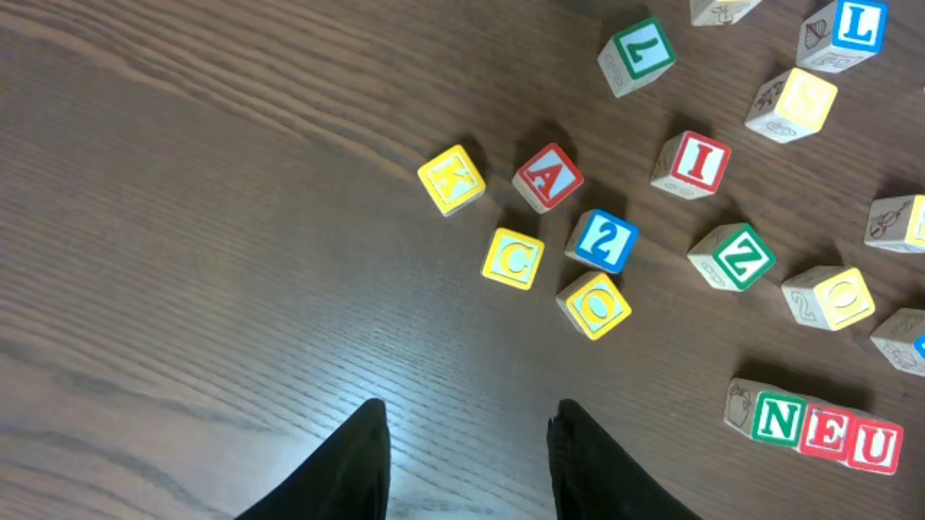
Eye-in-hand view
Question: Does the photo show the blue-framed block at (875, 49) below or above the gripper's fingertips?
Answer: Above.

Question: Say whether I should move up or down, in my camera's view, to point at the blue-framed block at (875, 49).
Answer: up

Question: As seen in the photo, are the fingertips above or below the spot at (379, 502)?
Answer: Above.

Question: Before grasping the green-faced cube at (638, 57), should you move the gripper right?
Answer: Yep.

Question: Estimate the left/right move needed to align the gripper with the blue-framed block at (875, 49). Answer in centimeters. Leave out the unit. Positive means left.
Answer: -24.2

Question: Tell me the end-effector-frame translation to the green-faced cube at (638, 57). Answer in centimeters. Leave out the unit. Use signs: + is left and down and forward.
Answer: (-10.1, -5.9, 22.7)

